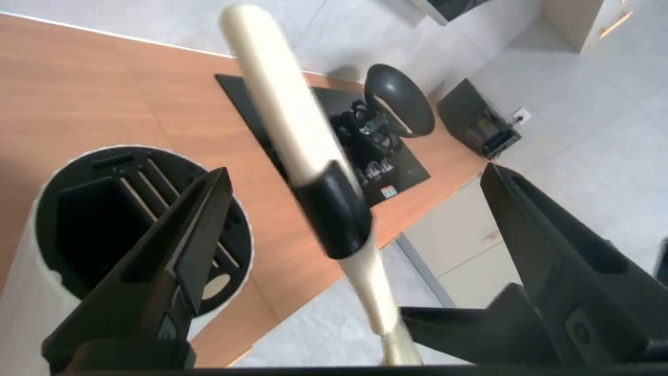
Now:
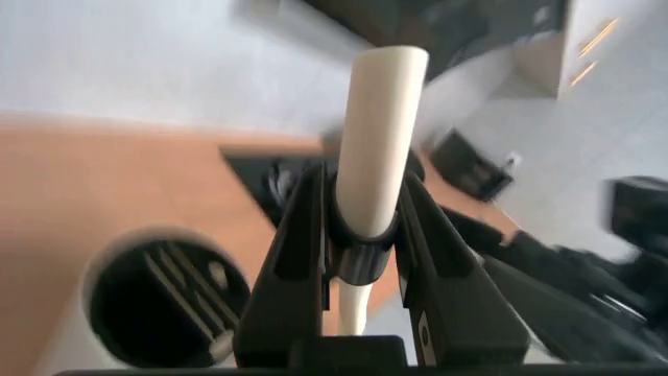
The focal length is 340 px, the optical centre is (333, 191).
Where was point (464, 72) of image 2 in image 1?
[486, 14]
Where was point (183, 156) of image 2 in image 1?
[172, 75]
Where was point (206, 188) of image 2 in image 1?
[198, 113]
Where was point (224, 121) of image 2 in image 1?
[221, 41]
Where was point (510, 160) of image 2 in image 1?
[519, 117]
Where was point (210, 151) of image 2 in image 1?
[202, 70]
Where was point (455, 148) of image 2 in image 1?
[464, 100]
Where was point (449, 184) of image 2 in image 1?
[454, 138]
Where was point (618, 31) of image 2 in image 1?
out of view
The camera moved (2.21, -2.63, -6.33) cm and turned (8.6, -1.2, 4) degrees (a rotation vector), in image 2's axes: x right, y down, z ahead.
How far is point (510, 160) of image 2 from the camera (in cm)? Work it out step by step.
Match in image 1: (519, 117)
Lens distortion: small
With the camera's turn undone = (519, 117) rotated by (-8.6, 1.2, -4) degrees = (520, 156)
Parallax in x = 520 - 510 = 10 px
Pixels from centre = 520 - 333 = 187 px
Depth = (focal length * move right - pixels from centre * move ahead) / parallax = (340 * 2.21 - 187 * (-6.33)) / 10 = (751.4 - (-1183.71)) / 10 = 1935.11 / 10 = 193.5 cm
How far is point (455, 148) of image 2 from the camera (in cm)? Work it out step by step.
Match in image 1: (464, 100)
Lens distortion: small
With the camera's turn undone = (464, 100) rotated by (-8.6, 1.2, -4) degrees = (463, 144)
Parallax in x = 463 - 455 = 8 px, too small to triangulate
Estimated depth: about 186.7 cm
